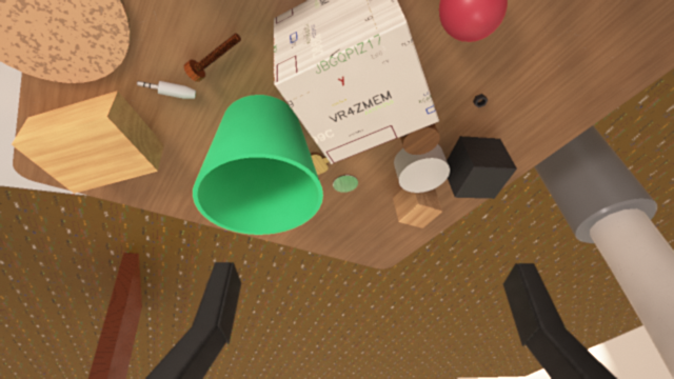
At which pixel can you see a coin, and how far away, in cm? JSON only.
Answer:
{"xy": [345, 183], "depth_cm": 38.0}

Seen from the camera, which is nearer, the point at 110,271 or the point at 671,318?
the point at 671,318

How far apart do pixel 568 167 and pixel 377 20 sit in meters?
0.401

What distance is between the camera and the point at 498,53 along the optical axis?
0.287 meters

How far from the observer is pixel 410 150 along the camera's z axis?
0.298 m

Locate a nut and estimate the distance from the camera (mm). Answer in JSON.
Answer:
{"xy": [481, 102], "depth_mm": 319}

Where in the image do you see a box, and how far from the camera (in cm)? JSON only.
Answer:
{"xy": [351, 74], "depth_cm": 20.2}

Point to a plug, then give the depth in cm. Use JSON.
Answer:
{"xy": [170, 90], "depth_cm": 27.2}

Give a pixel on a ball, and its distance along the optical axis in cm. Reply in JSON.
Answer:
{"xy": [471, 18], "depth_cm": 22.3}

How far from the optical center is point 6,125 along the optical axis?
0.952 ft

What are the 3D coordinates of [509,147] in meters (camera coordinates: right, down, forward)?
(0.164, -0.040, 0.368)

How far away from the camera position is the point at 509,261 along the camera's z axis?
2621 millimetres

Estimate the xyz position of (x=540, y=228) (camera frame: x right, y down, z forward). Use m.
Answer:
(1.230, 0.238, 2.331)

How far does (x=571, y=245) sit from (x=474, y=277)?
0.653 metres

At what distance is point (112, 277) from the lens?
2.227 meters

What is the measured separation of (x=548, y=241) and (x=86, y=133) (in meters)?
2.696

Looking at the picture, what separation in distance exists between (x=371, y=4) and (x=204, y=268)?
7.477 ft

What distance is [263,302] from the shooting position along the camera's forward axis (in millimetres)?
2698

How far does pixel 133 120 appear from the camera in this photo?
0.940 feet

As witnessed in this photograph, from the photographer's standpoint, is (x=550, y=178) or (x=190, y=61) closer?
(x=190, y=61)

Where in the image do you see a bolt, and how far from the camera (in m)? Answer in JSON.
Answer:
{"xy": [209, 59], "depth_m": 0.256}

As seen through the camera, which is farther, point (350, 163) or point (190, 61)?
point (350, 163)

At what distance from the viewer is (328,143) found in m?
0.239
